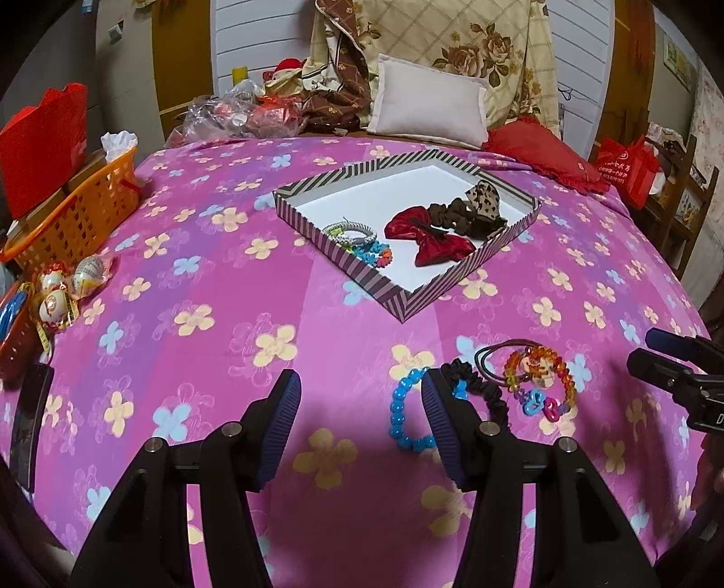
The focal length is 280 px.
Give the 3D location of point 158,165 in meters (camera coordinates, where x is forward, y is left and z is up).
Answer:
(0.472, 0.491, 0.332)

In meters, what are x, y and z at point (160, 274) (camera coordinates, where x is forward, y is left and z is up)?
(0.260, 0.235, 0.034)

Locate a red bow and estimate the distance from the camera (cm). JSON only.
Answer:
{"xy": [430, 237], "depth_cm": 28.6}

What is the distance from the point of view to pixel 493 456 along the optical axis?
0.06m

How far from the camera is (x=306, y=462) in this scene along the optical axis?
0.15 metres

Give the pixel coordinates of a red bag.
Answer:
[41, 144]

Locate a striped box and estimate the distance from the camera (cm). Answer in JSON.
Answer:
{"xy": [410, 307], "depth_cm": 21.8}

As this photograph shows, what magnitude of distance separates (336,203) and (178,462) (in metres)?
0.35

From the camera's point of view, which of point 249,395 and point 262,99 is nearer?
point 249,395

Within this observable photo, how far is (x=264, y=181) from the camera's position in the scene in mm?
418

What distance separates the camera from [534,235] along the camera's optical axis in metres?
0.35

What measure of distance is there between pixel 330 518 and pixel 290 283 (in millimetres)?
201

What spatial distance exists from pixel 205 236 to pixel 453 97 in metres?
0.91

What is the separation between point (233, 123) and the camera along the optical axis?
0.69m

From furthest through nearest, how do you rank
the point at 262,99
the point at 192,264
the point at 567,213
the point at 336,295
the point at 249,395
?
the point at 262,99 > the point at 567,213 > the point at 192,264 > the point at 336,295 > the point at 249,395

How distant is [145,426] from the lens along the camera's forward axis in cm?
15.1

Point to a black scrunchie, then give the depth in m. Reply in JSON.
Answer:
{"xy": [480, 389], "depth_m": 0.178}

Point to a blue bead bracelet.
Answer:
[398, 416]

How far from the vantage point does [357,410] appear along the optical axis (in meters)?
0.18

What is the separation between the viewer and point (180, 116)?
26.32 inches

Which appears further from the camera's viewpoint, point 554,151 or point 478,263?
point 554,151

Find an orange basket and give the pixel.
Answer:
(77, 212)

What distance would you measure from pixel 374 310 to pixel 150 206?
46.3cm
